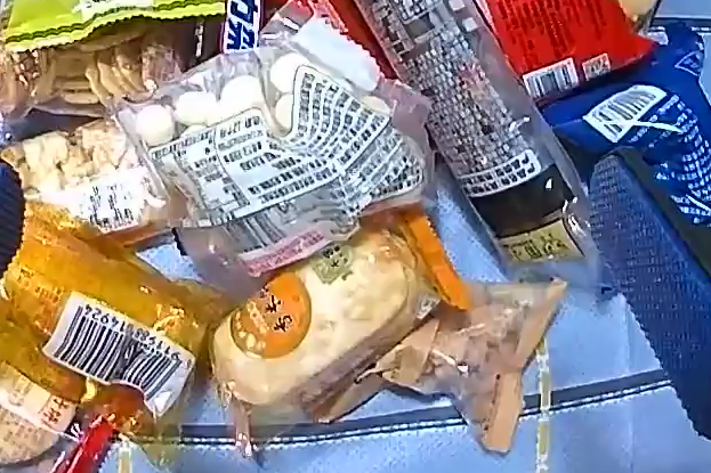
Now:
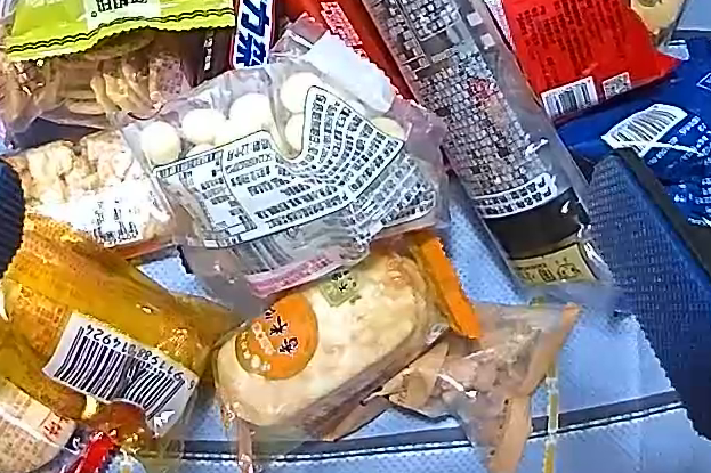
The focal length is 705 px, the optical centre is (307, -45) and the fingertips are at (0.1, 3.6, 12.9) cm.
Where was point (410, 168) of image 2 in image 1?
[396, 142]
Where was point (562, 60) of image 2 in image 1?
[541, 43]
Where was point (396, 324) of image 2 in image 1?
[387, 298]
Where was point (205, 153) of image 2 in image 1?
[199, 133]
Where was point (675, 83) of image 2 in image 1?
[654, 65]
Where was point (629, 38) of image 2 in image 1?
[607, 21]
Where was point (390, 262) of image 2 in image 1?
[380, 238]
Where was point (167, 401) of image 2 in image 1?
[164, 382]
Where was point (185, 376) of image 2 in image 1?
[182, 356]
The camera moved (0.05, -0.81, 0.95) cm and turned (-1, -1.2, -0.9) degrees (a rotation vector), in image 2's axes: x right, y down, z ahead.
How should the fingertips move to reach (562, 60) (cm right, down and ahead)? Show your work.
Match in image 1: (541, 43)
Lens distortion: too large to triangulate
Depth ≈ 23.6 cm
Right of the camera ≈ 9.0 cm
Down from the camera ≈ 3.7 cm
From the fingertips = (right, down, depth) - fingertips = (9.0, 3.7, 23.6) - (0.1, 3.6, 12.9) = (8.9, 0.1, 10.7) cm
If I closed now, would that point be between the fingertips? no
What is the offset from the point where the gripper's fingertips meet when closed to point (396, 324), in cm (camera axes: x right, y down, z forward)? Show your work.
Match in image 1: (387, 298)
Lens distortion: too large to triangulate
Depth ≈ 18.5 cm
Right of the camera ≈ 2.6 cm
Down from the camera ≈ 10.8 cm
From the fingertips = (right, down, depth) - fingertips = (2.6, 10.8, 18.5) - (0.1, 3.6, 12.9) = (2.5, 7.2, 5.6) cm
If I closed now, would that point be between the fingertips? no
